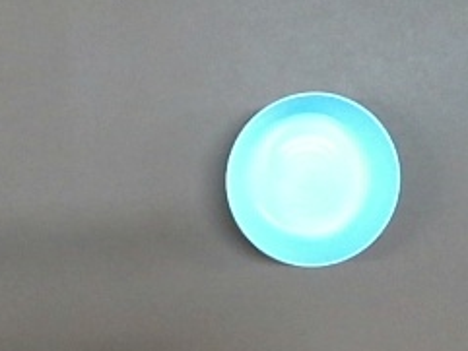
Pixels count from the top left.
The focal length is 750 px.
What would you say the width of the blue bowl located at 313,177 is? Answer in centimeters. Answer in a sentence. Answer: The breadth of the blue bowl located at 313,177 is about 12.5 cm.
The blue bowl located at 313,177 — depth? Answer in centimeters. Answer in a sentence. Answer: Seen from the camera, the blue bowl located at 313,177 lies at a depth of 55.4 cm.
